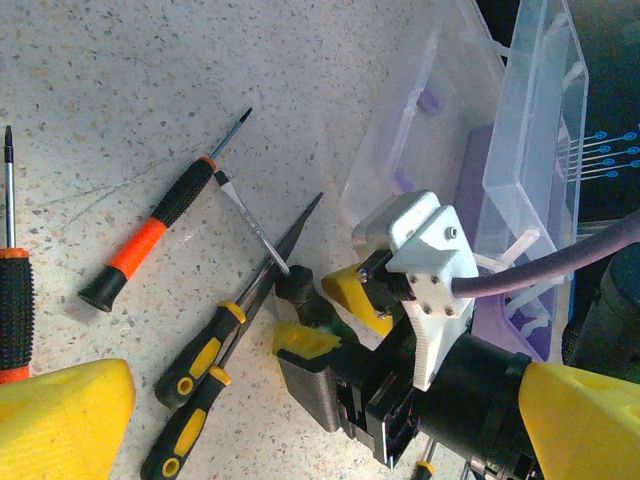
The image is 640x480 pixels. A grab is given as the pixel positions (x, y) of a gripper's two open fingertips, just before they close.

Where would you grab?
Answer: [[126, 203], [179, 246]]

